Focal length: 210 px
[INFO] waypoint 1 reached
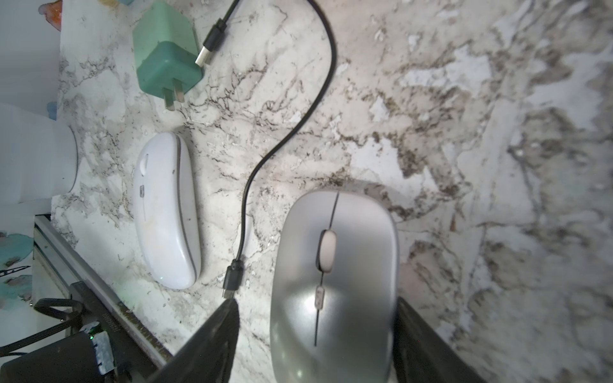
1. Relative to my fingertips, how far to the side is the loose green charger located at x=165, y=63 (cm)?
left by 9.4
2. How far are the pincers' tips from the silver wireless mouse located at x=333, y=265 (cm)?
2.5
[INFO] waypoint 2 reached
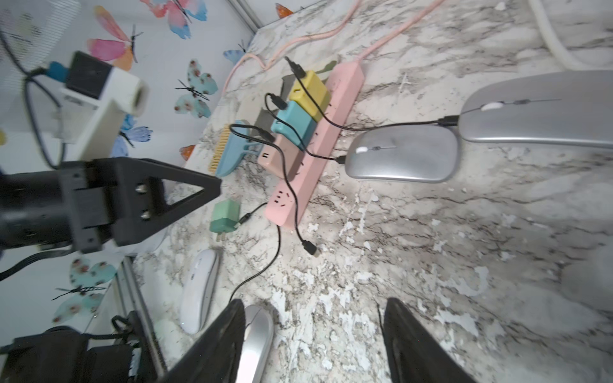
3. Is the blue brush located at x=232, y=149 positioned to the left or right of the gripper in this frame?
left
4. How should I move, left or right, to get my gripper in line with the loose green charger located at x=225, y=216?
left
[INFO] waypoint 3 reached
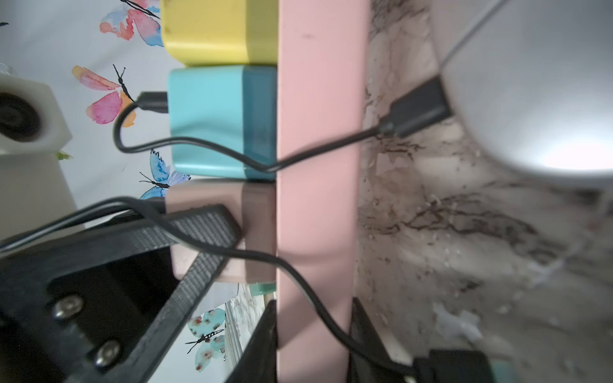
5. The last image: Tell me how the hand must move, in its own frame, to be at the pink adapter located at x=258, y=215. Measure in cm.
left by 2.1, then up by 4.1, then forward by 1.0
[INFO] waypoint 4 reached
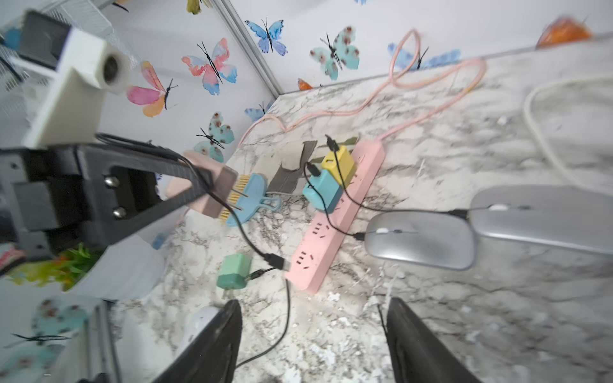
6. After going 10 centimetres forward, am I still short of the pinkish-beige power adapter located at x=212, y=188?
No.
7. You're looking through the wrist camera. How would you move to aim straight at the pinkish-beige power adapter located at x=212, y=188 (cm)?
left by 7.3, then up by 1.7
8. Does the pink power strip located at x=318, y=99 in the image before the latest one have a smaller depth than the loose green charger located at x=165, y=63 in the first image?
Yes.
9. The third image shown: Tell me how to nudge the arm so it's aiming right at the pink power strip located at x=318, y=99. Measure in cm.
right by 0.2, then up by 8.2
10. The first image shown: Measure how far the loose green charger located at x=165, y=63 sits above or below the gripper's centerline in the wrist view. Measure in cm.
up by 9.5
